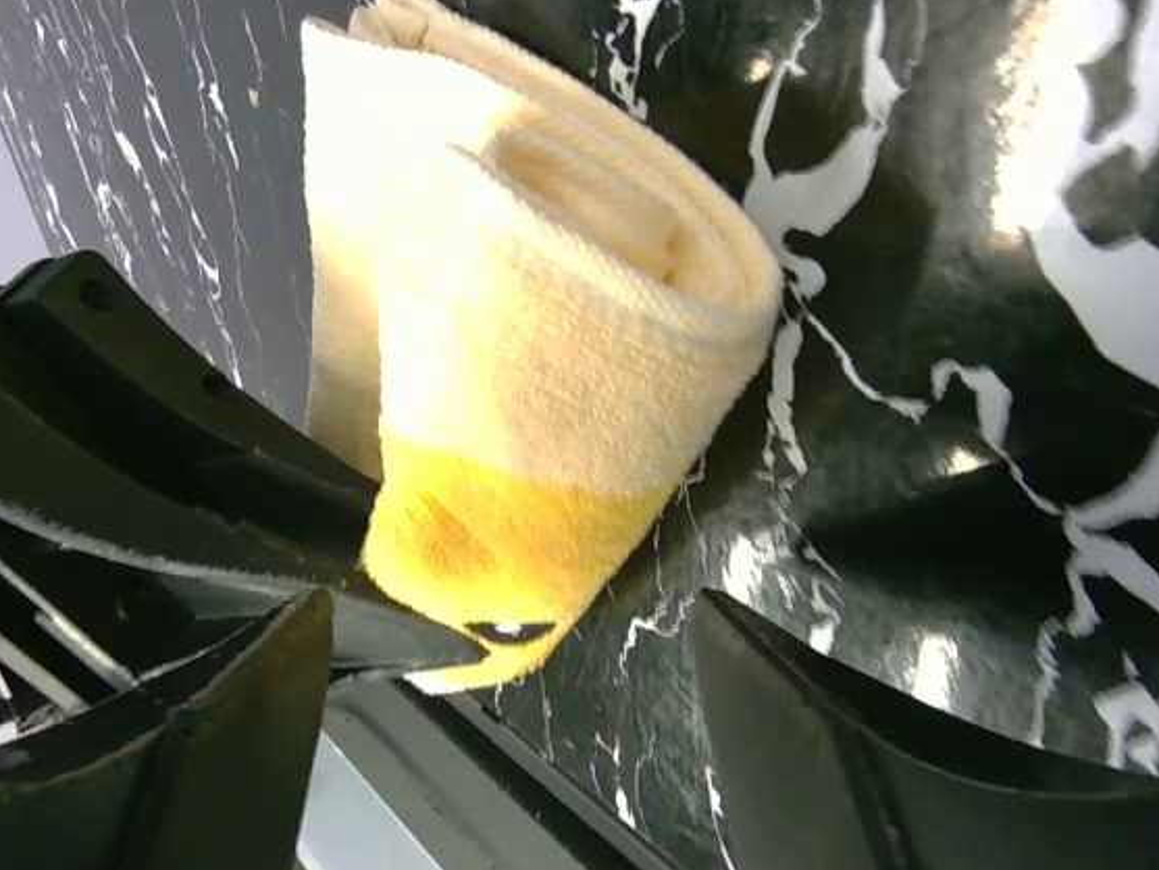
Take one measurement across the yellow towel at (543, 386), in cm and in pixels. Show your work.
True size ≈ 11.9 cm
Edge pixels: (540, 61), (547, 656)
Size in pixels = √((547 − 540)² + (656 − 61)²) = 595 px
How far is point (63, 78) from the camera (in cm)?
39.8
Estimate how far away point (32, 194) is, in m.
0.588
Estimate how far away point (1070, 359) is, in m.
0.098
